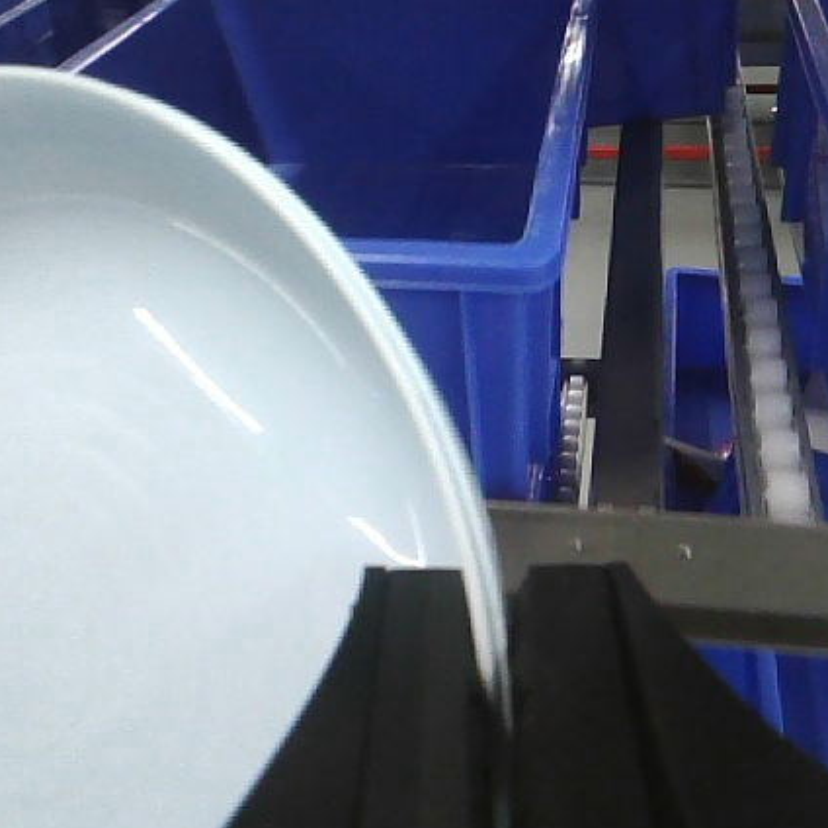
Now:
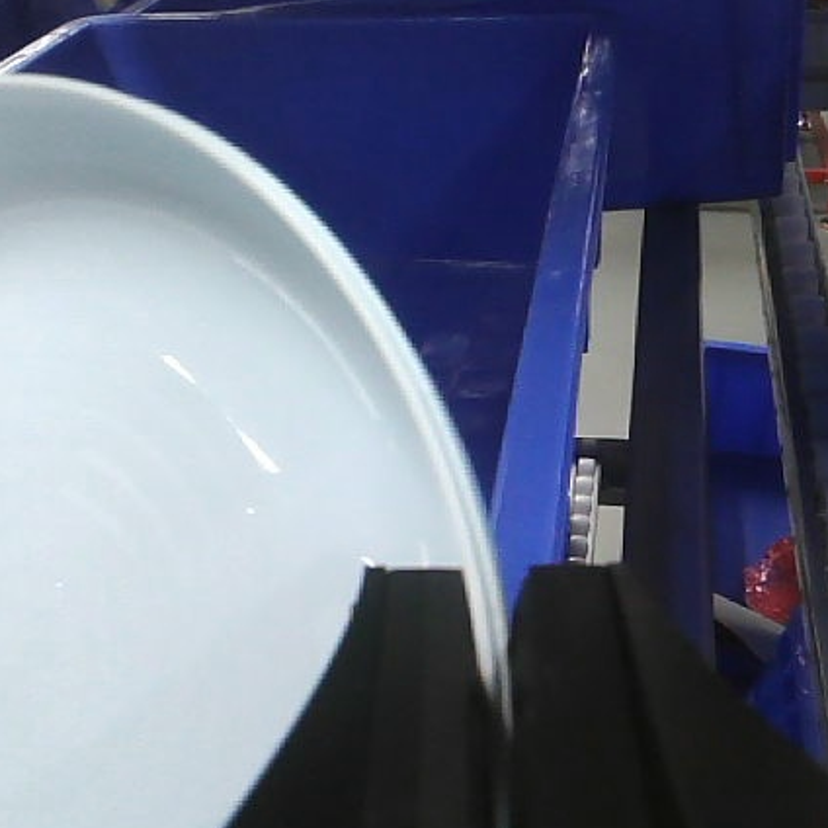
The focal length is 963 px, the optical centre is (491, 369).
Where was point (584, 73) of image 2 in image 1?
[574, 8]
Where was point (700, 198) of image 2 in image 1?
[662, 116]
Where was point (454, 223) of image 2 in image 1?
[475, 133]
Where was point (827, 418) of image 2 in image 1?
[750, 259]
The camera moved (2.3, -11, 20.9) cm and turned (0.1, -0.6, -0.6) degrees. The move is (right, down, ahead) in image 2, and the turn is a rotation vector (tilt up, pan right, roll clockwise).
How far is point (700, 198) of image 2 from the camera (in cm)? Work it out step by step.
In image 1: (662, 116)
Lens distortion: small
Corrected for the turn = (662, 116) rotated by (-0.1, 0.6, 0.6) degrees = (675, 119)
Disparity in y = 119 − 198 = -79 px
Pixels from centre = 119 − 369 = -250 px
Depth = (focal length × move down − pixels from centre × move ahead) ÷ disparity = (963 × (-11) − (-250) × 20.9) ÷ (-79) = (-10593 − (-5225)) ÷ (-79) = -5368 ÷ (-79) = 67.9 cm
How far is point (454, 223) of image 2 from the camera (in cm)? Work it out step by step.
In image 1: (475, 133)
Lens distortion: small
Corrected for the turn = (475, 133) rotated by (-0.1, 0.6, 0.6) degrees = (488, 135)
Disparity in y = 135 − 223 = -88 px
Pixels from centre = 135 − 369 = -234 px
Depth = (focal length × move down − pixels from centre × move ahead) ÷ disparity = (963 × (-11) − (-234) × 20.9) ÷ (-88) = (-10593 − (-4890.6)) ÷ (-88) = -5702.4 ÷ (-88) = 64.8 cm
